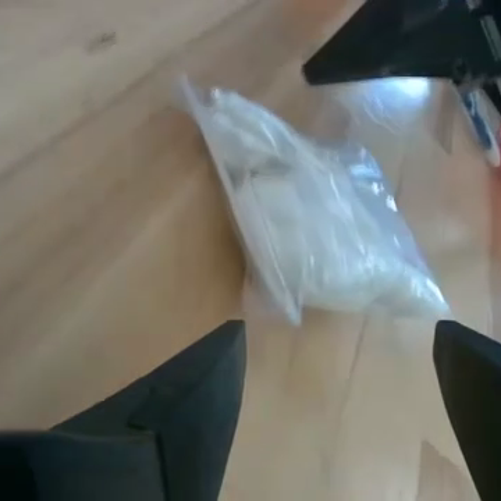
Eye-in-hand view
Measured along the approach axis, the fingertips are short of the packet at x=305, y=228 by 50 millimeters.
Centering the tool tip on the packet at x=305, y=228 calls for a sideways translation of 11 millimeters to the left.
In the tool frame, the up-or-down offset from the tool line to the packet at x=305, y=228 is 11 millimeters up.
